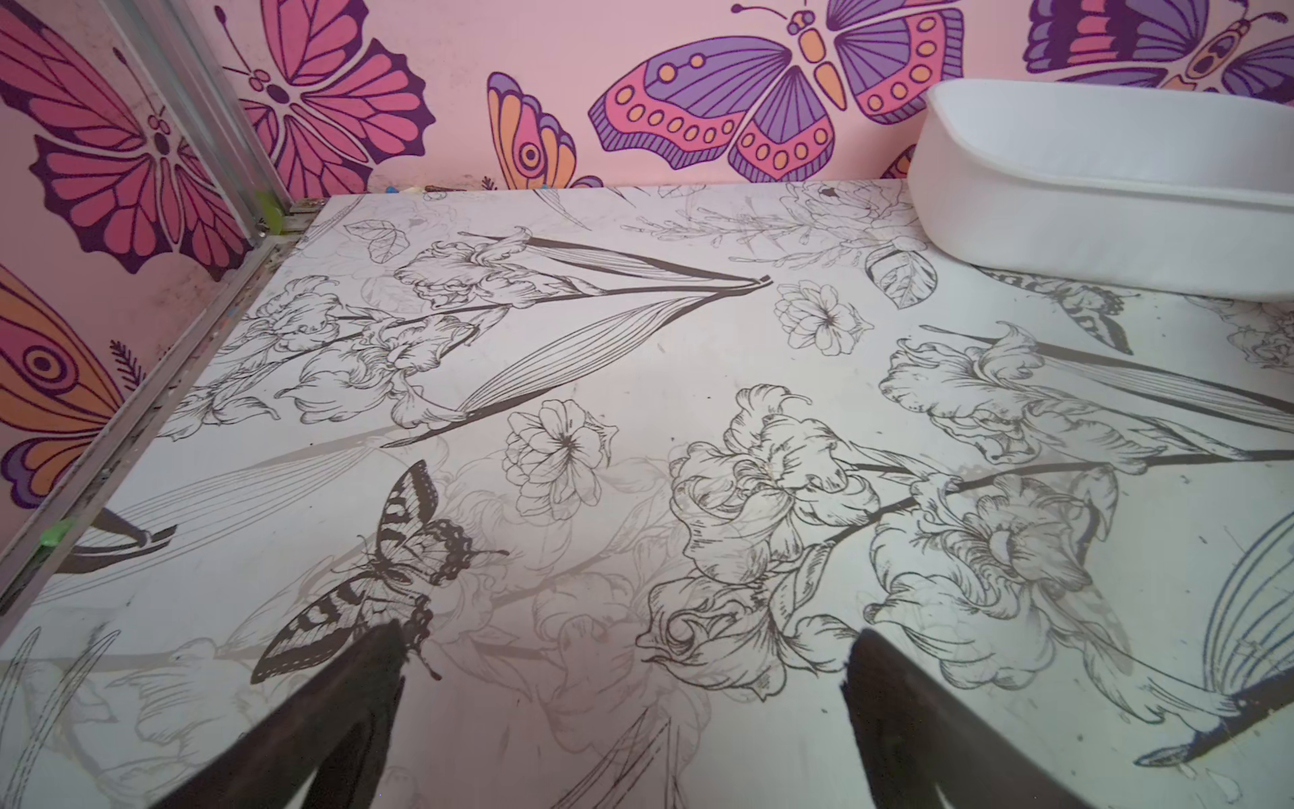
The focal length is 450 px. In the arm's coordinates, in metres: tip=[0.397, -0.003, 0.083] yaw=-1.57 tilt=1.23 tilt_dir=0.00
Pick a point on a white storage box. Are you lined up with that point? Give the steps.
White storage box: pixel (1129, 187)
Where the gripper would land if lowered straight down: (628, 728)
Error right in the picture ≈ 0.272 m
Error up in the picture ≈ 0.214 m
Picture right, in the arm's axes = (cos(yaw), sin(yaw)) = (cos(-1.57), sin(-1.57)) = (0.001, -1.000)
Picture up, in the arm's axes = (-sin(yaw), cos(yaw)) = (1.000, 0.001)
Move = error right * picture right + error up * picture up = 0.272 * (0.001, -1.000) + 0.214 * (1.000, 0.001) = (0.214, -0.272) m
Goal = tip + move = (0.397, -0.003) + (0.214, -0.272) = (0.611, -0.275) m
Distance to move = sqrt(0.214^2 + (-0.272)^2) = 0.346 m
Lined up (within 0.02 m)? 0.346 >= 0.02, so no
